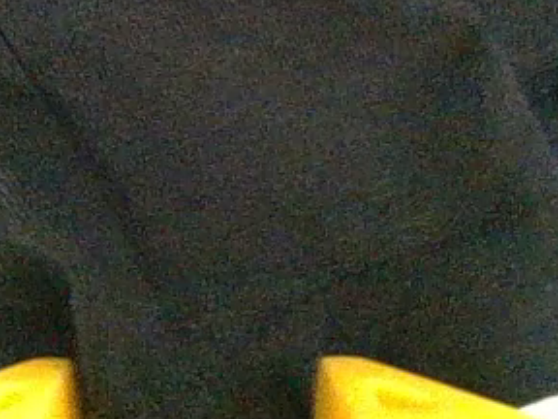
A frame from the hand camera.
more distant of point column 4, row 80 / point column 283, row 280: Point column 283, row 280
distance from point column 283, row 280 to point column 322, row 57: 3 cm
point column 136, row 293 distance from lens: 9 cm
point column 51, row 222 distance from viewpoint: 8 cm
estimated depth of point column 355, row 57: 9 cm
